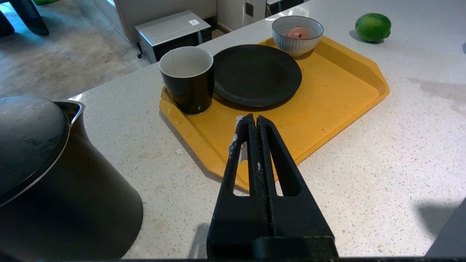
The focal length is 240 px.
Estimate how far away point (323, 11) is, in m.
0.72
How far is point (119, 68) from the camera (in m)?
1.91
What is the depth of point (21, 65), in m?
1.93
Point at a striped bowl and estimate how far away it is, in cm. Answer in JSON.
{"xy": [295, 46], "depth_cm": 52.6}
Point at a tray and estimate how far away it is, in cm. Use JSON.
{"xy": [343, 87], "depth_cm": 50.0}
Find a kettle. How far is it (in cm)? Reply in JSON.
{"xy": [71, 203], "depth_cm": 21.0}
